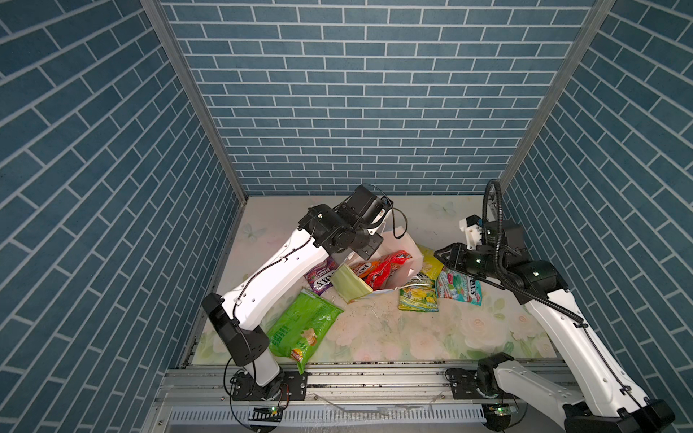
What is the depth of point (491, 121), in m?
0.985
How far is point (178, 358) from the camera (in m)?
0.836
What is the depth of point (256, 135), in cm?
102.6
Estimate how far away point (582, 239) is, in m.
0.791
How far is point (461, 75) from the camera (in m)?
0.857
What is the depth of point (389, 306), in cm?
90.6
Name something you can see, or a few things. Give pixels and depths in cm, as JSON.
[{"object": "bright green snack packet", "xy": [303, 326], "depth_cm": 82.5}, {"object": "purple Fox's candy bag", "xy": [319, 278], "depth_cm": 94.3}, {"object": "aluminium mounting rail", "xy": [335, 400], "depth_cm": 73.8}]
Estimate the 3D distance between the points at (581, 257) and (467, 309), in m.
0.370
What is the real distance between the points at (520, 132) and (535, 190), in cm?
23.3
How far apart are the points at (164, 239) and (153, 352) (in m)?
0.311
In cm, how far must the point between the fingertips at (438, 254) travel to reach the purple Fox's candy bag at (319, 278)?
43.2
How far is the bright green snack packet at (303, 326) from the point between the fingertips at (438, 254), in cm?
46.6
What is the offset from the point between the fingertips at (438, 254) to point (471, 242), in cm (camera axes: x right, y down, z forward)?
5.6, -4.0, -8.0
